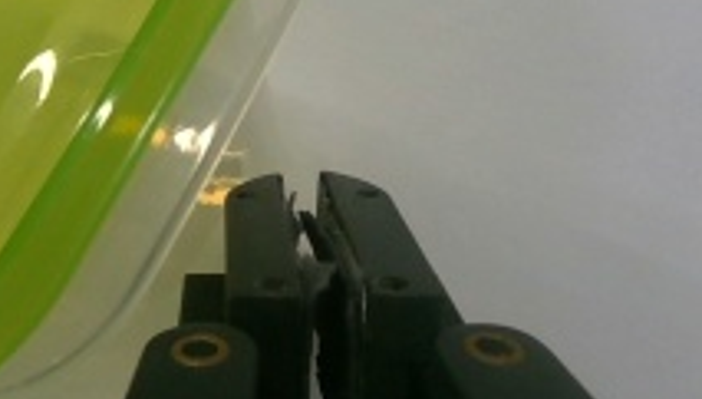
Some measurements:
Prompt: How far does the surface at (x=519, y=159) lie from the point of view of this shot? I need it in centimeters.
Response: about 13.0 centimeters

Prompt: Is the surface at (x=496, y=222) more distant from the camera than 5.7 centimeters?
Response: yes

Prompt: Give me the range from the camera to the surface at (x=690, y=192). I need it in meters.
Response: about 0.125 meters

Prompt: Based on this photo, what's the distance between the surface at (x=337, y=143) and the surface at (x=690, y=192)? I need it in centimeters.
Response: about 5.8 centimeters

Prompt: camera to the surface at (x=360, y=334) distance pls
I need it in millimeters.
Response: about 78 millimeters

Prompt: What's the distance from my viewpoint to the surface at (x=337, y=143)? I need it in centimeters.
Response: about 13.6 centimeters

